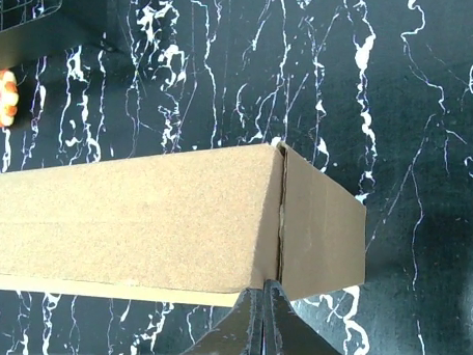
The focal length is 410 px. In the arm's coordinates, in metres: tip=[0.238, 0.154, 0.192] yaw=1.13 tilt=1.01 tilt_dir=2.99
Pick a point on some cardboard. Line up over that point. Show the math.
Cardboard: pixel (197, 226)
Going straight down, the gripper lands at: (309, 284)
Error right in the image ≈ -0.021 m
Error up in the image ≈ 0.023 m
Image right, in the arm's axes = (cos(yaw), sin(yaw)) = (cos(1.13), sin(1.13)) = (0.427, 0.904)
Image up, in the arm's axes = (-sin(yaw), cos(yaw)) = (-0.904, 0.427)
Move = error right × image right + error up × image up = -0.021 × (0.427, 0.904) + 0.023 × (-0.904, 0.427) = (-0.030, -0.009) m
New position = tip + move = (0.238, 0.154) + (-0.030, -0.009) = (0.208, 0.145) m
Length of the move = √((-0.030)² + (-0.009)²) = 0.031 m
Lined up before moving (within 0.02 m)? 0.031 ≥ 0.02, so no
